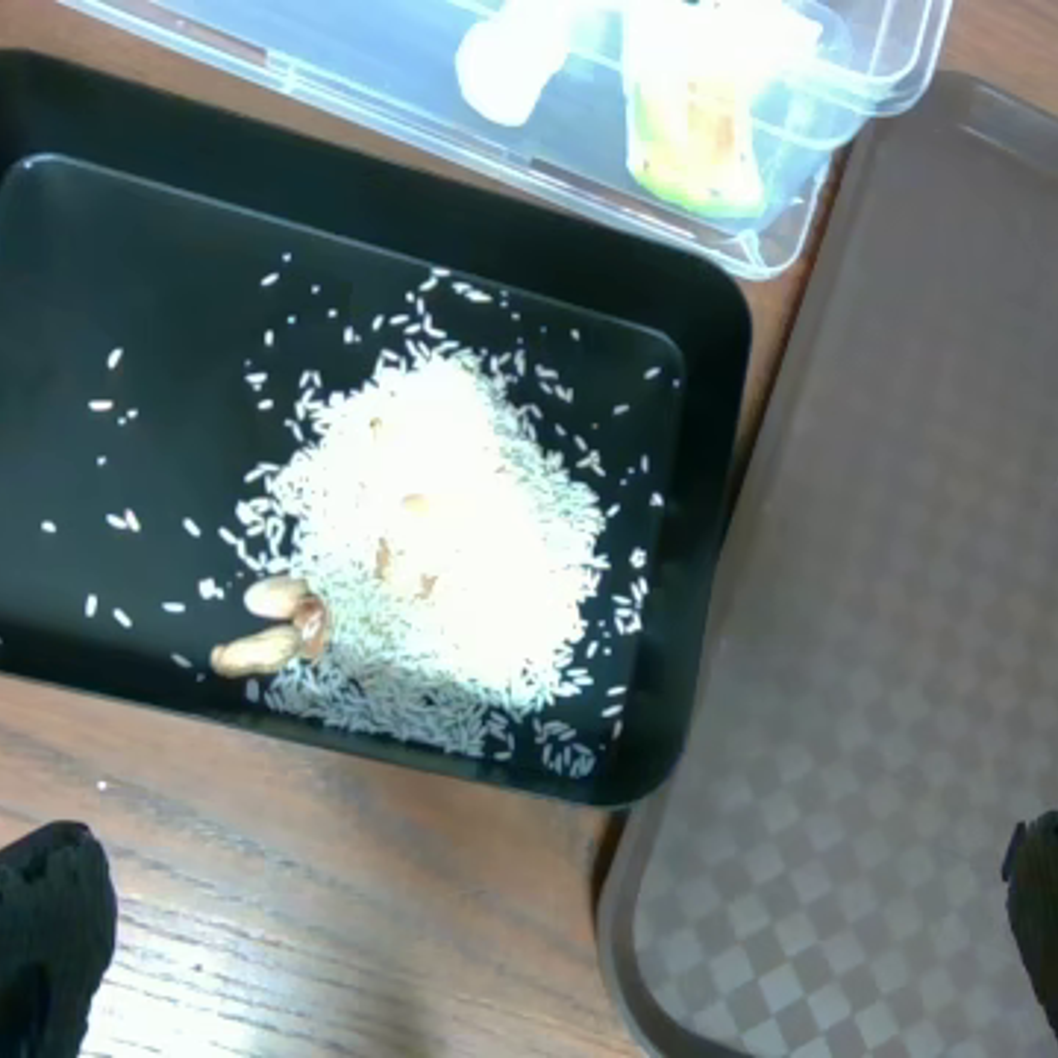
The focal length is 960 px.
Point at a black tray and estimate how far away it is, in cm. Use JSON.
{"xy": [86, 216], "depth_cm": 32.6}
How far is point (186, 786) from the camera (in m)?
0.29
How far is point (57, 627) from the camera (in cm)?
29.2
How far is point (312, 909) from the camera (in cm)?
29.1
